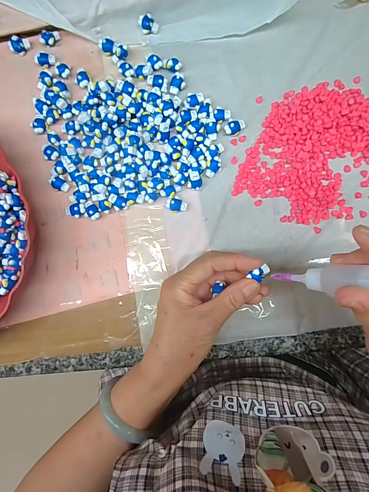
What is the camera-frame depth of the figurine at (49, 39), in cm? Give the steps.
Opposite edges: (39, 38), (60, 38)
Real size parallel to the image plane: about 2.4 cm
Size in pixels = 60 - 39 = 21 px
Focal length: about 270 px
Depth = focal length * real size / size in pixels = 270 * 2.4 / 21 = 30.9 cm
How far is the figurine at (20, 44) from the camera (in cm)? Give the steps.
Opposite edges: (8, 45), (31, 45)
Real size parallel to the image plane: about 2.6 cm
Size in pixels = 31 - 8 = 23 px
Depth = focal length * real size / size in pixels = 270 * 2.6 / 23 = 30.5 cm
